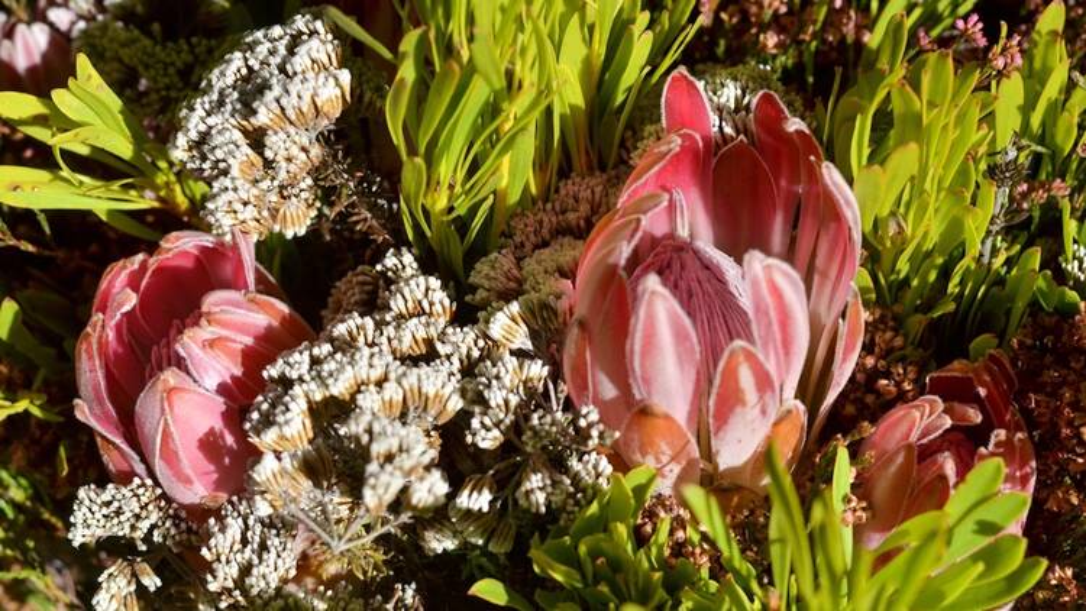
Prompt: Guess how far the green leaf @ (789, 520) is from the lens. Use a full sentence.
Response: The photo places the green leaf @ (789, 520) at a depth of 456 millimeters.

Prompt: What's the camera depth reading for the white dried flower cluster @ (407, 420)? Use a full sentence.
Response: Seen from the camera, the white dried flower cluster @ (407, 420) lies at a depth of 525 millimeters.

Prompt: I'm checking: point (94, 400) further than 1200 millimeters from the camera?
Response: nope

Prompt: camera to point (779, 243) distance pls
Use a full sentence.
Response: The photo places point (779, 243) at a depth of 568 millimeters.

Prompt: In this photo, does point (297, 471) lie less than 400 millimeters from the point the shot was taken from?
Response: nope

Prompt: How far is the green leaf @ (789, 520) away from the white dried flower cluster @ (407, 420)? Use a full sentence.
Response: The green leaf @ (789, 520) and the white dried flower cluster @ (407, 420) are 127 millimeters apart.

